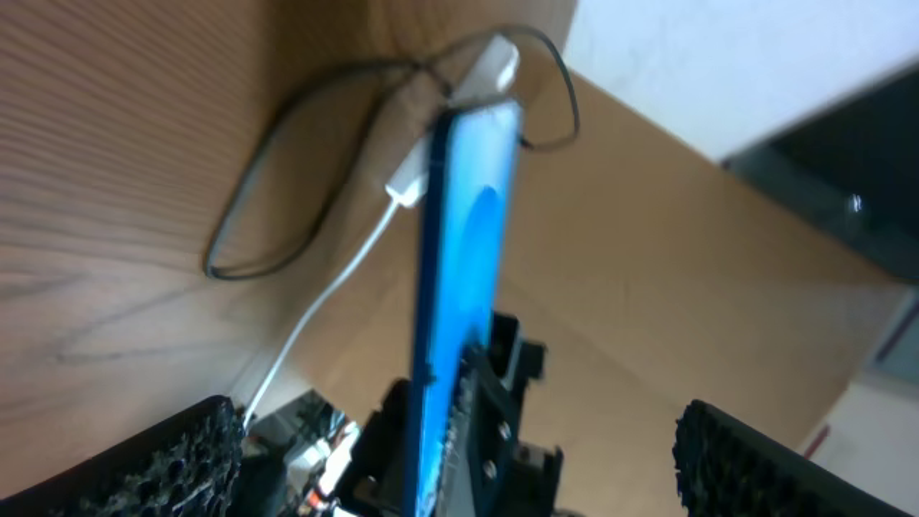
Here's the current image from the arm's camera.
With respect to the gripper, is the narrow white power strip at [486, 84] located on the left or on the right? right
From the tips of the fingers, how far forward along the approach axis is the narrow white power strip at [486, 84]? 0.446 metres
